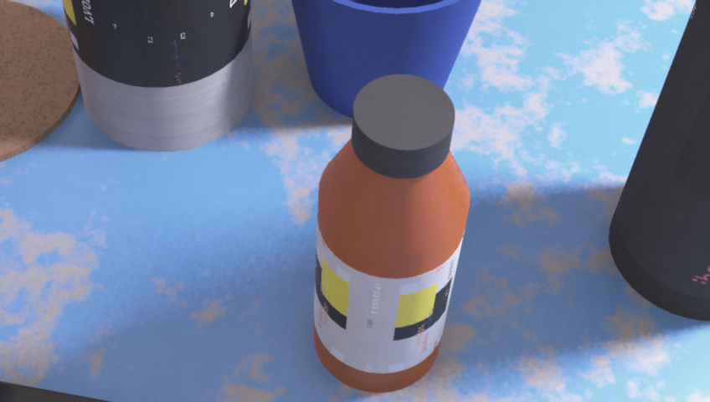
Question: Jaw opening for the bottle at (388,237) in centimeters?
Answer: 4.7 cm

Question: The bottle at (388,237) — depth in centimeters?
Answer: 33.5 cm

